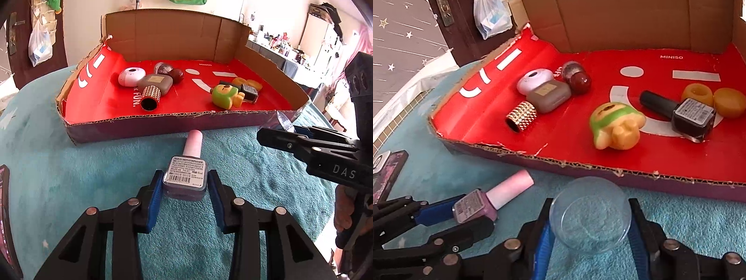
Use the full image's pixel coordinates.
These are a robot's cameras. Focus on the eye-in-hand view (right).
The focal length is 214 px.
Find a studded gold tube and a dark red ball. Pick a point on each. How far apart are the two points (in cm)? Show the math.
Studded gold tube: at (522, 116), depth ≈ 22.3 cm
Dark red ball: at (582, 82), depth ≈ 24.2 cm
Difference in the image plane ≈ 7.6 cm
Depth difference = 24.2 - 22.3 = 1.9 cm
Distance = √(difference in the image plane² + depth difference²) = √(7.6² + 1.9²) = 7.8 cm
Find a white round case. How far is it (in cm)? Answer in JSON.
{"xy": [535, 81], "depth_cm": 26.8}
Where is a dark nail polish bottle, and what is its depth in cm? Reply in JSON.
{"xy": [688, 116], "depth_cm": 16.8}
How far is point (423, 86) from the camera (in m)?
0.597
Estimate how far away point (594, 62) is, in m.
0.315
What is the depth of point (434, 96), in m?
0.445
